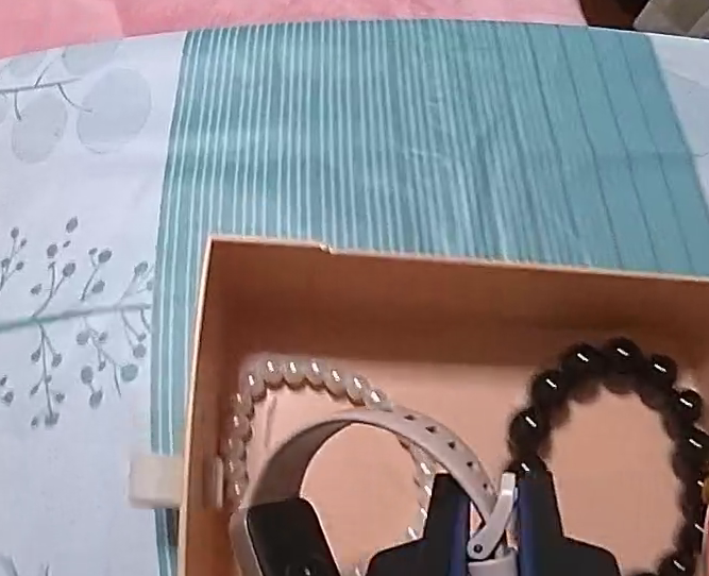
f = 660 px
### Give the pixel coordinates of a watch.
(290, 560)

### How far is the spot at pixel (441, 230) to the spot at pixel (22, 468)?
About 17.6 centimetres.

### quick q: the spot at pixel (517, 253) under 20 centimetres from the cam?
No.

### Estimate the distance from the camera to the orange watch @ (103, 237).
No orange watch in view, so I can't say.

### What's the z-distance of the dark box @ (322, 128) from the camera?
The camera can't see the dark box from here.

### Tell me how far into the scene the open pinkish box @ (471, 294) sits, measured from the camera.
About 20.0 centimetres.

